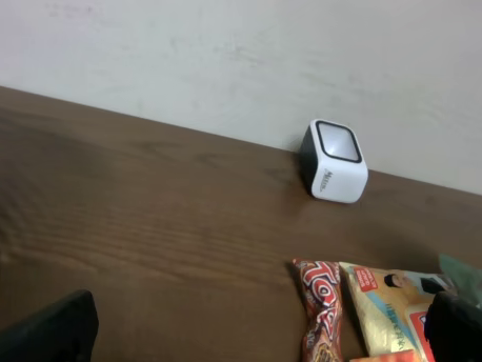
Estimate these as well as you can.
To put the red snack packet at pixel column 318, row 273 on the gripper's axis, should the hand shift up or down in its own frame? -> Down.
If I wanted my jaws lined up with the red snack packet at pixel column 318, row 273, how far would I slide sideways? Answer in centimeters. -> Right by 5.8 cm.
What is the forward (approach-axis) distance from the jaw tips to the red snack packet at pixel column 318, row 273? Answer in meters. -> 0.193 m.
